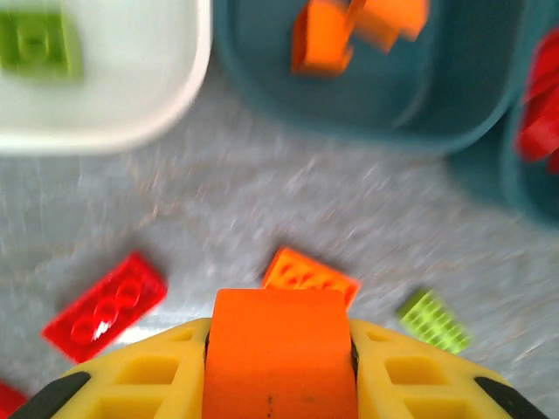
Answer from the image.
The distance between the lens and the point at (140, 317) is 20.2 centimeters.
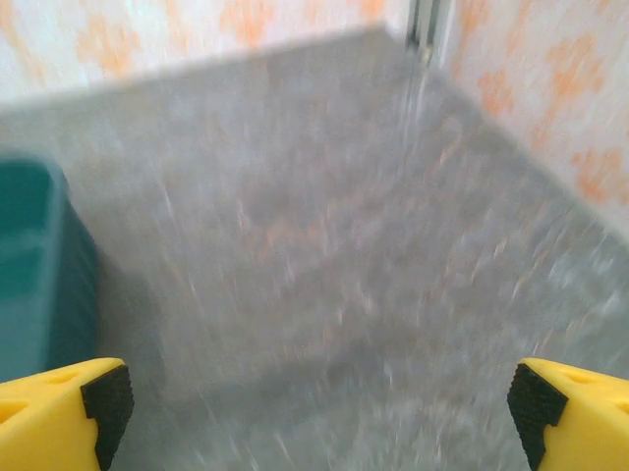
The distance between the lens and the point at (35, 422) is 6.4 centimeters.
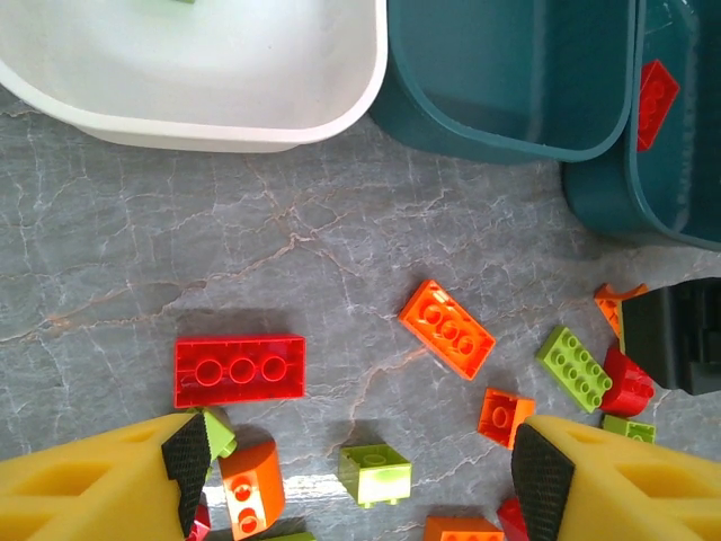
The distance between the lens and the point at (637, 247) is 36.2 centimeters.
